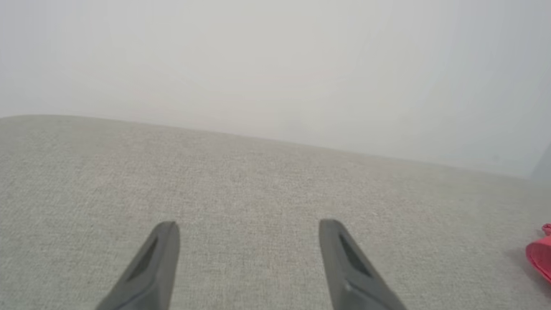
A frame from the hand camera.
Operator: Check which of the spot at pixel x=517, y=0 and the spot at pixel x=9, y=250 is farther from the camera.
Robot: the spot at pixel x=517, y=0
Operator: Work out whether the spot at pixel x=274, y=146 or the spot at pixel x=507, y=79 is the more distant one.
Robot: the spot at pixel x=507, y=79
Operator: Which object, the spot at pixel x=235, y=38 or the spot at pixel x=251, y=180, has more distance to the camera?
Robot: the spot at pixel x=235, y=38
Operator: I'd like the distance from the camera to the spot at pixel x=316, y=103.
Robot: approximately 66.5 centimetres
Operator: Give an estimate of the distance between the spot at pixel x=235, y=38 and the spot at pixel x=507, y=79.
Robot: approximately 50.5 centimetres
